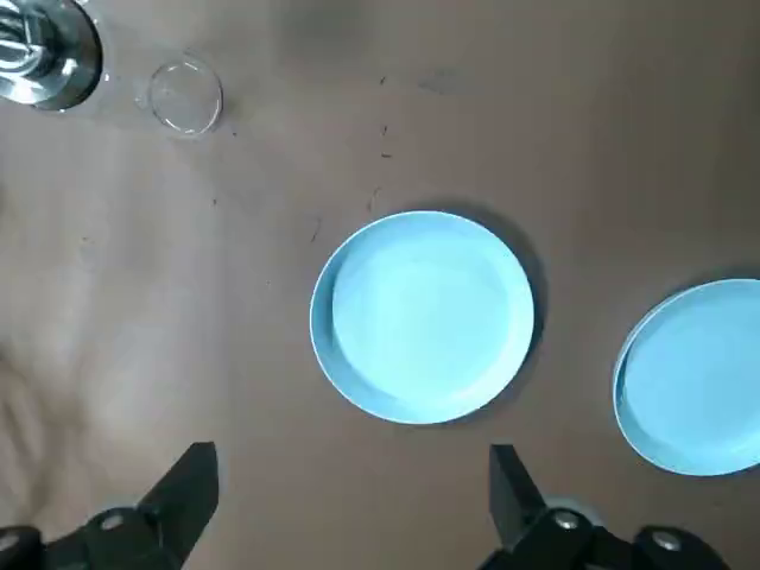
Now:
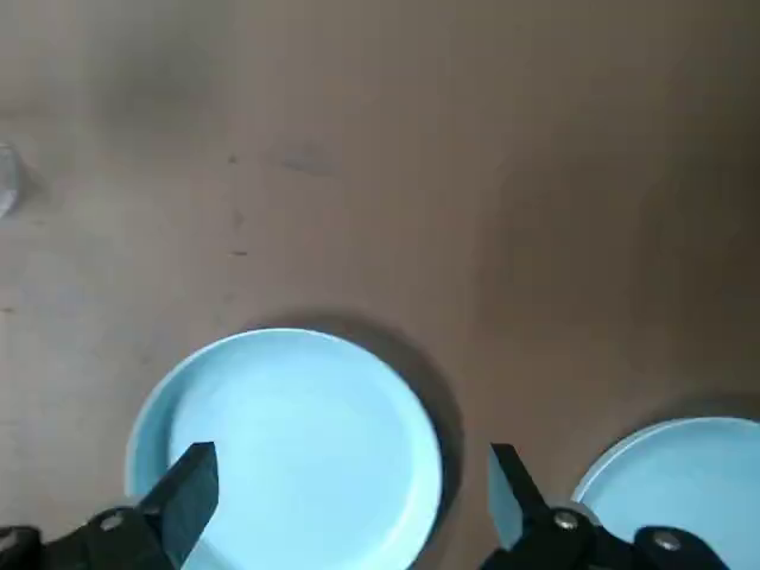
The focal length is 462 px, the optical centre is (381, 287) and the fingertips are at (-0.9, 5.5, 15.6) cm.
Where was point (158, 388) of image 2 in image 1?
[330, 259]
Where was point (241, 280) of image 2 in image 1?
[389, 176]
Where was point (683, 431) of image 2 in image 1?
[716, 290]
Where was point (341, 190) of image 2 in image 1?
[467, 105]
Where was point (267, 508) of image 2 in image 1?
[403, 344]
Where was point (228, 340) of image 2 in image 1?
[382, 220]
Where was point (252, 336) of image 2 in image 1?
[399, 217]
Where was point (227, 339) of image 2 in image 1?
[381, 219]
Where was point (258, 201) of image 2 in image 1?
[401, 115]
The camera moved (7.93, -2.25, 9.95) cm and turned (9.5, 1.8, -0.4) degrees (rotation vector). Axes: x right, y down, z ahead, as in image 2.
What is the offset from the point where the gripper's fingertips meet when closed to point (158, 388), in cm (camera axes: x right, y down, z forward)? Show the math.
Same point in image 1: (330, 259)
Lens distortion: small
Without the rotation = (330, 259) rotated by (-9.5, -1.8, 0.4) degrees = (315, 335)
Shift in x = 315 - 158 = 157 px
Pixels from centre = 315 - 381 = -66 px
Depth = (focal length * move right - pixels from centre * move ahead) / shift = (462 * 7.93 - (-66) * 9.95) / 157 = (3663.66 - (-656.7)) / 157 = 4320.36 / 157 = 27.5 cm
Right of the camera ~ -13.4 cm
Down from the camera ~ 6.1 cm
From the fingertips = (right, down, depth) - fingertips = (-13.4, 6.1, 27.5) - (-0.9, 5.5, 15.6) = (-12.5, 0.6, 11.9) cm
Between the fingers? no
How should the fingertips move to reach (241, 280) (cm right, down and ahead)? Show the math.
Same point in image 1: (389, 176)
Lens distortion: small
Without the rotation = (389, 176) rotated by (-9.5, -1.8, 0.4) degrees = (375, 255)
Shift in x = 375 - 241 = 134 px
Pixels from centre = 375 - 381 = -6 px
Depth = (focal length * move right - pixels from centre * move ahead) / shift = (462 * 7.93 - (-6) * 9.95) / 134 = (3663.66 - (-59.7)) / 134 = 3723.36 / 134 = 27.8 cm
Right of the camera = (x - centre x) * depth / focal length = (241 - 381) * 27.8 / 462 = -8.4 cm
Down from the camera = (y - centre y) * depth / focal length = (280 - 287) * 27.8 / 462 = -0.4 cm
From the fingertips = (right, down, depth) - fingertips = (-8.4, -0.4, 27.8) - (-0.9, 5.5, 15.6) = (-7.5, -5.9, 12.2) cm
Between the fingers? no
